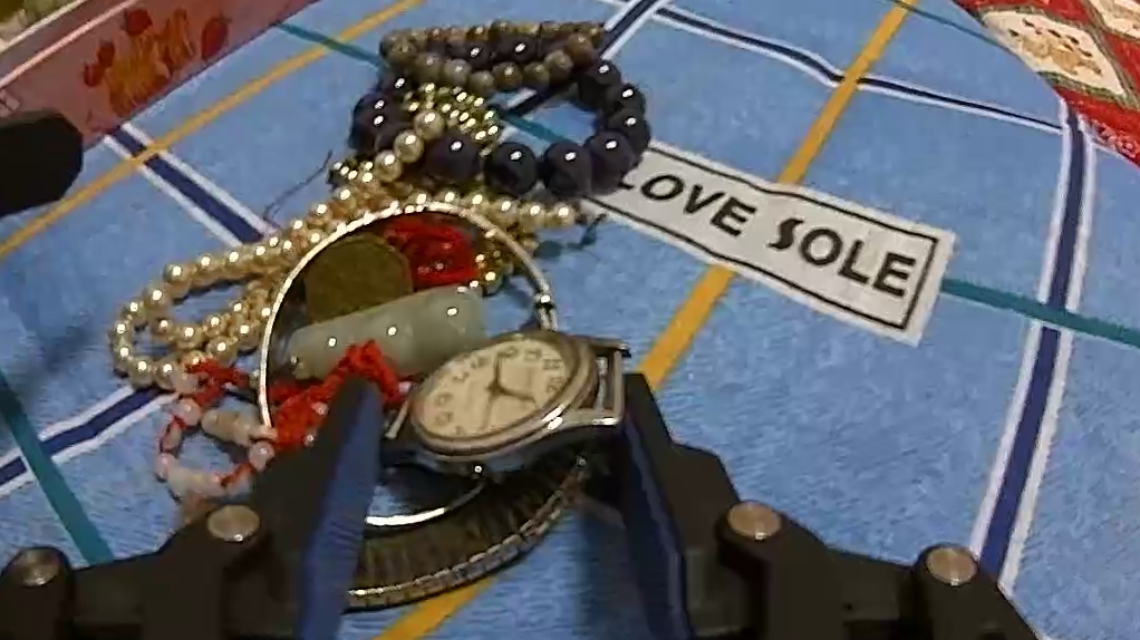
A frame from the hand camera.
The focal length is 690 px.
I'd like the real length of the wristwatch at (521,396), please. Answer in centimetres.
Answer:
Somewhere around 4.2 centimetres.
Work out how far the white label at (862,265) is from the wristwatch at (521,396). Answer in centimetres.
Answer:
Best guess: 9.0 centimetres.
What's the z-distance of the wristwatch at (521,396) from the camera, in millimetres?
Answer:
I'd estimate 109 millimetres.
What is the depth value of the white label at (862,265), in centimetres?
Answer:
Somewhere near 14.2 centimetres.
